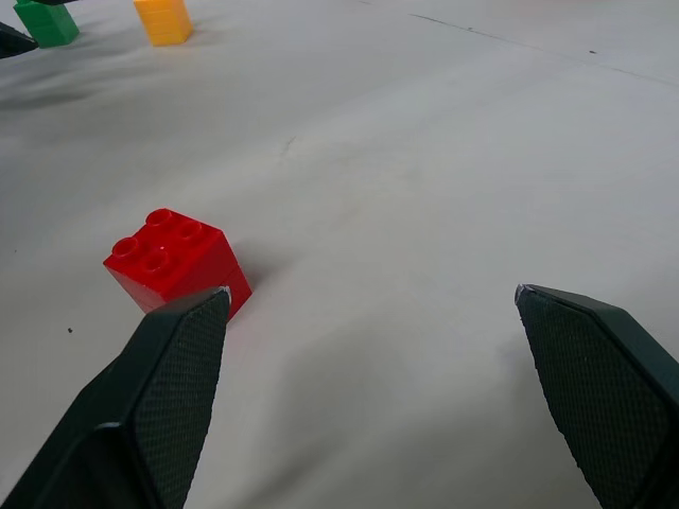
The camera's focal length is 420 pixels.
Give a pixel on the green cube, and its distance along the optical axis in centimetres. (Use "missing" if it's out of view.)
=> (x=46, y=20), 39 centimetres
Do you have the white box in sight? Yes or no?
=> no
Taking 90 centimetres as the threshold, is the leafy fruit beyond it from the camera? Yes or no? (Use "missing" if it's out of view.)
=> missing
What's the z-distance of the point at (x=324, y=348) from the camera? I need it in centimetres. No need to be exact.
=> 15 centimetres
